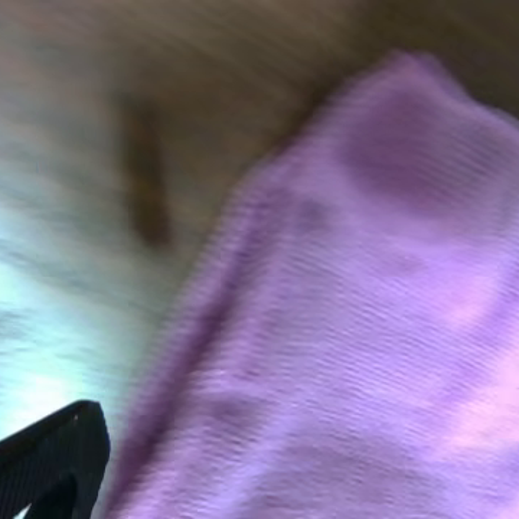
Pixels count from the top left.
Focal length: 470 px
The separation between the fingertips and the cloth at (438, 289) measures 3.2 inches.
